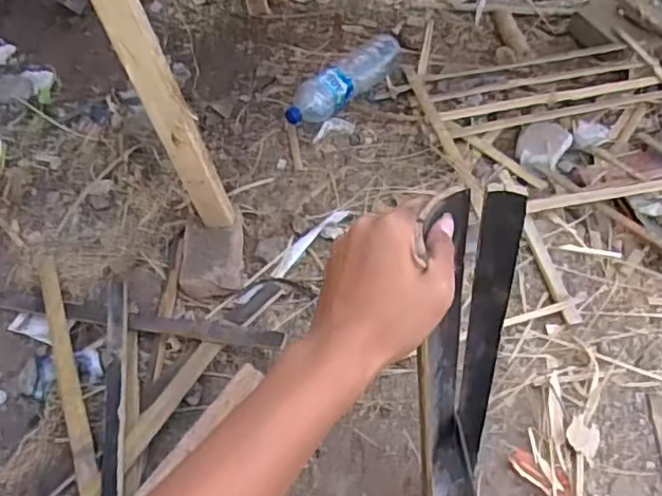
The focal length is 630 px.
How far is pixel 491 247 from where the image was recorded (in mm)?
455

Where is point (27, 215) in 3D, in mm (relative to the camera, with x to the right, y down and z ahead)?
(-540, -58, 1137)

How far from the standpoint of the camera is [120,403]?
0.837 metres

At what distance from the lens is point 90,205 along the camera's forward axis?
1.159 metres

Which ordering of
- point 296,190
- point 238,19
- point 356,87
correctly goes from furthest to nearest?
point 238,19
point 356,87
point 296,190

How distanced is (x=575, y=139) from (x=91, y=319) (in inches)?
36.39

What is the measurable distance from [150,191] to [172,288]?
254mm

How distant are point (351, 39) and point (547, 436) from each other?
103.1cm

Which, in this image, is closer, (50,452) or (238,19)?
(50,452)

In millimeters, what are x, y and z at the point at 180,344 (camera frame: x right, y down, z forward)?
(-226, 145, 949)

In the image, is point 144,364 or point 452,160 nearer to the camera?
point 144,364

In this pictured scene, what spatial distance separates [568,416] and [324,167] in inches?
24.94

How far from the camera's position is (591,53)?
1361 mm

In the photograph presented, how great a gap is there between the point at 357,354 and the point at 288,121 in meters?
0.955

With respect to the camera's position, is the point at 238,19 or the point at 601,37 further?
the point at 238,19

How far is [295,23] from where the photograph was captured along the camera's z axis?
5.089 feet

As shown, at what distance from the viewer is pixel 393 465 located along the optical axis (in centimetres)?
80.8

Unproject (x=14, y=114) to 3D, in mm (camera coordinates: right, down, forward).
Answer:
(-644, -272, 1296)

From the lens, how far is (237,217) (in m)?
1.079

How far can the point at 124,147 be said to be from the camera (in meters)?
1.244

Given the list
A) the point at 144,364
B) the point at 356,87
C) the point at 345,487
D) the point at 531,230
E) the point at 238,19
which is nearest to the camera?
the point at 345,487

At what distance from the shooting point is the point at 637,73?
1.273m

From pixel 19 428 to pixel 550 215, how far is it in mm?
881
